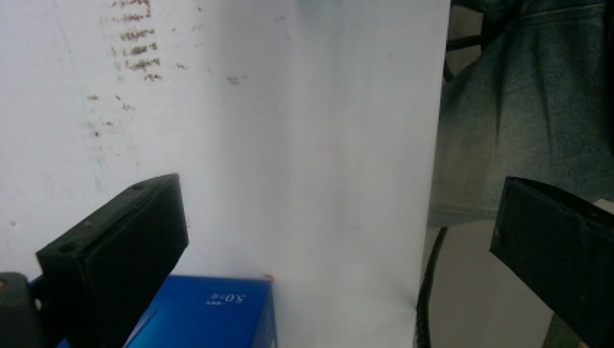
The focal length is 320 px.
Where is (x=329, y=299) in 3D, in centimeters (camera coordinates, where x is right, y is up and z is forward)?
(2.2, -12.5, 31.3)

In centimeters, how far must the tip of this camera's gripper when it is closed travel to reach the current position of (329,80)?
15.4

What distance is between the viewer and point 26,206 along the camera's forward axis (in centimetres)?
31.2

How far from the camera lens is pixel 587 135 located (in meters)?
0.325

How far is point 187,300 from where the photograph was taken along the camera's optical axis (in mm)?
287

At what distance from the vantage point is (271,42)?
0.240 meters

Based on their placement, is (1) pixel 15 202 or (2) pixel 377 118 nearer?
(2) pixel 377 118

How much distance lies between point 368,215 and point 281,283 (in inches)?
4.43

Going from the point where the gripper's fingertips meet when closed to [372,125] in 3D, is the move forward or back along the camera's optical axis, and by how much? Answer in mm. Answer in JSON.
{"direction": "forward", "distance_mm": 139}

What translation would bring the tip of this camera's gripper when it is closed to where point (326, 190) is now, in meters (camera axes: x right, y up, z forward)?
(0.007, -0.007, 0.161)

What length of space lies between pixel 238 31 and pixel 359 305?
271mm

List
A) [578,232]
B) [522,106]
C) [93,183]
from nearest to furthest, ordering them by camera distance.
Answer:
[578,232] → [93,183] → [522,106]

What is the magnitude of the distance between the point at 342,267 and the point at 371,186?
8.6cm

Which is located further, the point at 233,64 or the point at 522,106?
the point at 522,106

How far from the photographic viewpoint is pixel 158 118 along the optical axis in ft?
0.879

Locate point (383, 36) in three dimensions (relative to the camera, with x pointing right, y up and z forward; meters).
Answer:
(0.056, 0.101, 0.231)

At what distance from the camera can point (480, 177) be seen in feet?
1.210

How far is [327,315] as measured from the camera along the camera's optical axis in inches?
12.59

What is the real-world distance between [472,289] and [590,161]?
0.802m

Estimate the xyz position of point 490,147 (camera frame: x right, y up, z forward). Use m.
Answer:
(0.211, 0.031, 0.362)

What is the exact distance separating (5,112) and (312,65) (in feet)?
0.914

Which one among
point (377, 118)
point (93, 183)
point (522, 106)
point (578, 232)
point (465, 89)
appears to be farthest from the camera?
point (465, 89)

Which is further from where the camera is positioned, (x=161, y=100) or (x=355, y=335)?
(x=355, y=335)

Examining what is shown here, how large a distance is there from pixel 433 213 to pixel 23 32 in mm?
450

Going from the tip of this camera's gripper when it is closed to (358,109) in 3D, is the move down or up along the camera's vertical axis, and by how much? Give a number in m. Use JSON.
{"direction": "up", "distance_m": 0.059}

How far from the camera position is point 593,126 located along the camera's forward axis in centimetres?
32.0

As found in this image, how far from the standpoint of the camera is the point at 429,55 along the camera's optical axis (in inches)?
9.15
